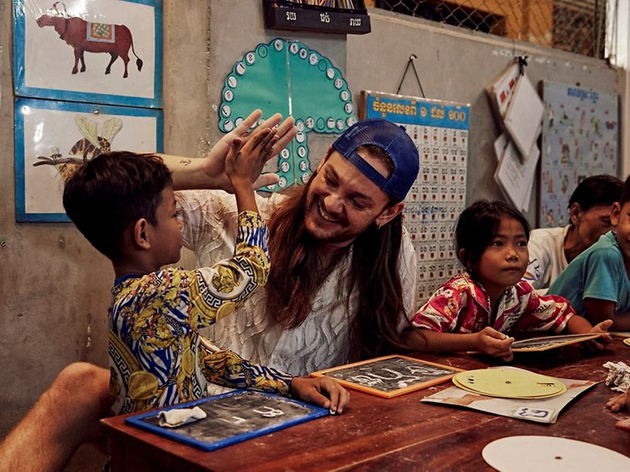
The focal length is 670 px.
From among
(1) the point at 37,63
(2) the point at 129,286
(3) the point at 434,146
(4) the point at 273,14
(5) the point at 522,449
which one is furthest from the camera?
(3) the point at 434,146

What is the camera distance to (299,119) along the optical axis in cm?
289

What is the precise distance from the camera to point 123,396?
147 centimetres

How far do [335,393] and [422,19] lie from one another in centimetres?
270

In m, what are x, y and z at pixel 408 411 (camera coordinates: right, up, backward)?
(0.18, -0.34, -1.31)

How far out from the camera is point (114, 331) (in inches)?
56.9

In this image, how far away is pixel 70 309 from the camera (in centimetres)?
240

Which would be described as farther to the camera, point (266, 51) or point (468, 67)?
point (468, 67)

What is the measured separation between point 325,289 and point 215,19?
1.27 meters

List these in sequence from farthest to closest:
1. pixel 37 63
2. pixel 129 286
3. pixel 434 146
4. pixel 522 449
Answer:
pixel 434 146 → pixel 37 63 → pixel 129 286 → pixel 522 449

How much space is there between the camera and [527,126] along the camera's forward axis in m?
3.91

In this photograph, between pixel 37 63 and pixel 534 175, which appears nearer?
pixel 37 63

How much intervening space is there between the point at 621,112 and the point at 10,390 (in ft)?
13.6

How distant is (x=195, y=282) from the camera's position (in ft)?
4.73

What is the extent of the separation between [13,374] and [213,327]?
2.60 feet

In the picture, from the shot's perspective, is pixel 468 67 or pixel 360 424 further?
pixel 468 67

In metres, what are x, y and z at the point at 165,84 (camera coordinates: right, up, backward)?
(-0.57, 0.58, -2.56)

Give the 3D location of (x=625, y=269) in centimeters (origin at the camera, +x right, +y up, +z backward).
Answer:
(114, -12, -246)

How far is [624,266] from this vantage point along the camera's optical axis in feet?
7.96

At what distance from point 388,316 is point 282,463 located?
0.96 meters

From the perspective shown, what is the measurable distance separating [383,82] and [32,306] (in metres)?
1.91

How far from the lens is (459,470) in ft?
3.33

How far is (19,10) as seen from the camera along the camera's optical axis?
224 cm
